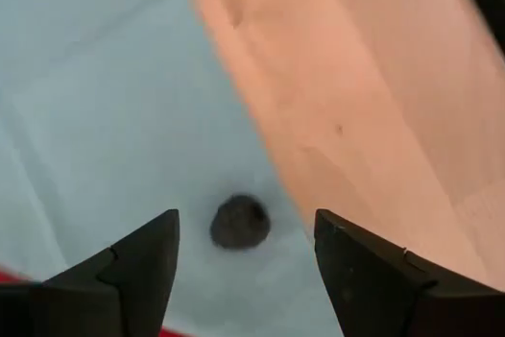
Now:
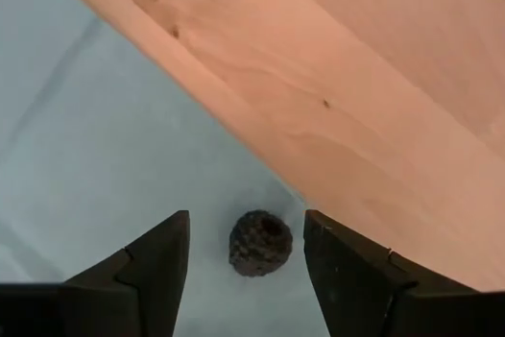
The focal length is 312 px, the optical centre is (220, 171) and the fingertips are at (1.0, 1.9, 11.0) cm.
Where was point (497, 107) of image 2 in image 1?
[476, 185]
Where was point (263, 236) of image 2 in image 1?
[250, 218]
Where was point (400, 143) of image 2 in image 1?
[386, 184]
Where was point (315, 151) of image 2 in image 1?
[315, 165]
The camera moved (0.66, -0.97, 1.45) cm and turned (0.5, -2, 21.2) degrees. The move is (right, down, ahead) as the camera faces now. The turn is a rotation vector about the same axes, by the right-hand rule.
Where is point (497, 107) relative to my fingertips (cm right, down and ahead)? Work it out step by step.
Match in image 1: (476, 185)
Lens distortion: small
With the camera's turn undone = (476, 185) rotated by (-0.5, 2, -21.2) degrees = (482, 90)
Shift in y = 90 − 107 = -17 px
Pixels from centre = 90 − 171 = -81 px
Depth = (focal length × move down − pixels from centre × move ahead) ÷ shift = (312 × (-0.97) − (-81) × 1.45) ÷ (-17) = (-302.64 − (-117.45)) ÷ (-17) = -185.19 ÷ (-17) = 10.9 cm
Right of the camera = (x − centre x) × depth ÷ focal length = (497 − 220) × 10.9 ÷ 312 = 9.7 cm
Down from the camera = (y − centre y) × depth ÷ focal length = (107 − 171) × 10.9 ÷ 312 = -2.2 cm
From the fingertips = (right, down, depth) − fingertips = (9.7, -2.2, 10.9) − (1.0, 1.9, 11.0) = (8.7, -4.1, -0.1) cm
Between the fingers? no
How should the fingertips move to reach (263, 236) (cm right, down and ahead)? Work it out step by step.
Match in image 1: (250, 218)
Lens distortion: small
With the camera's turn undone = (250, 218) rotated by (-0.5, 2, -21.2) degrees = (276, 205)
Shift in y = 205 − 236 = -31 px
Pixels from centre = 205 − 171 = 34 px
Depth = (focal length × move down − pixels from centre × move ahead) ÷ shift = (312 × (-0.97) − 34 × 1.45) ÷ (-31) = (-302.64 − 49.3) ÷ (-31) = -351.94 ÷ (-31) = 11.4 cm
Right of the camera = (x − centre x) × depth ÷ focal length = (263 − 220) × 11.4 ÷ 312 = 1.6 cm
Down from the camera = (y − centre y) × depth ÷ focal length = (236 − 171) × 11.4 ÷ 312 = 2.4 cm
From the fingertips = (right, down, depth) − fingertips = (1.6, 2.4, 11.4) − (1.0, 1.9, 11.0) = (0.6, 0.5, 0.4) cm
Between the fingers? yes
